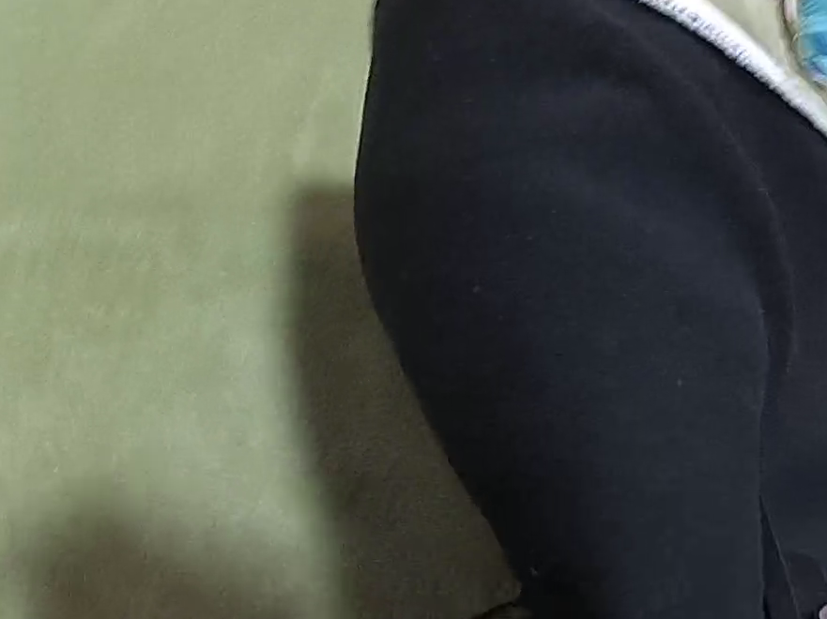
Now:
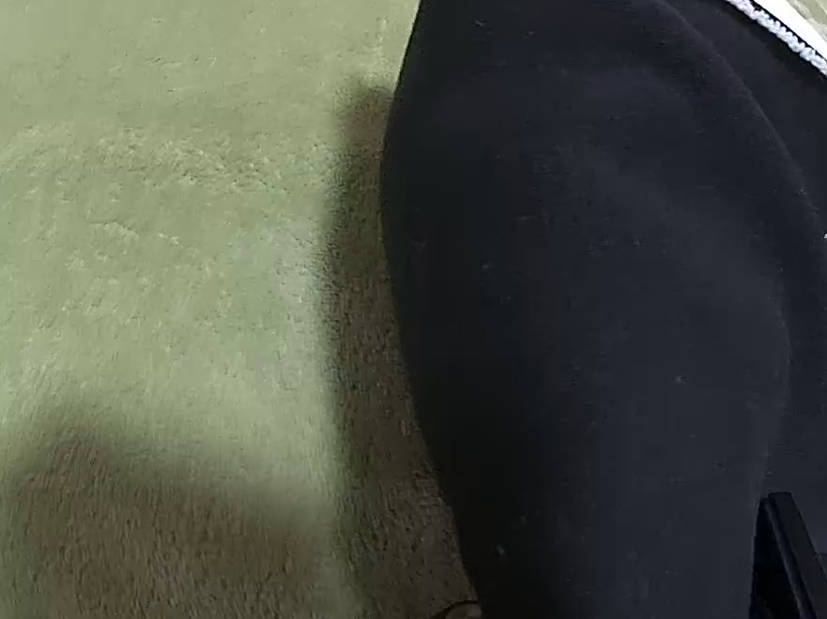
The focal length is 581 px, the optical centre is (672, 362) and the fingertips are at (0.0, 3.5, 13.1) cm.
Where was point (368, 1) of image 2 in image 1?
[303, 83]
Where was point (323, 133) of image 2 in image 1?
[259, 216]
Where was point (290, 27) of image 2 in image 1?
[232, 111]
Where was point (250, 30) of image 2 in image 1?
[196, 116]
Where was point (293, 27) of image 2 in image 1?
[235, 111]
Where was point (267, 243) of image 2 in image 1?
[217, 316]
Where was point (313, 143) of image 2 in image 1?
[250, 225]
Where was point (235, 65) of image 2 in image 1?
[180, 153]
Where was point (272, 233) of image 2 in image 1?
[221, 307]
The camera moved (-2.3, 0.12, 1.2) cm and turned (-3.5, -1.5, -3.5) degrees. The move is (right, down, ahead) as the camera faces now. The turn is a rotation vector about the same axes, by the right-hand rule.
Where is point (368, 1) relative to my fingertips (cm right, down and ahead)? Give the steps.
Match in image 1: (303, 83)
Lens distortion: too large to triangulate
Depth ≈ 15.3 cm
Right of the camera ≈ -10.7 cm
Down from the camera ≈ -12.7 cm
Offset = (right, down, depth) - fingertips = (-10.7, -12.7, 15.3) - (0.0, 3.5, 13.1) = (-10.7, -16.2, 2.2) cm
Between the fingers? no
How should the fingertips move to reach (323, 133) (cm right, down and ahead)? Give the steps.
Match in image 1: (259, 216)
Lens distortion: too large to triangulate
Depth ≈ 13.0 cm
Right of the camera ≈ -9.7 cm
Down from the camera ≈ -6.3 cm
Offset = (right, down, depth) - fingertips = (-9.7, -6.3, 13.0) - (0.0, 3.5, 13.1) = (-9.7, -9.8, -0.1) cm
Between the fingers? no
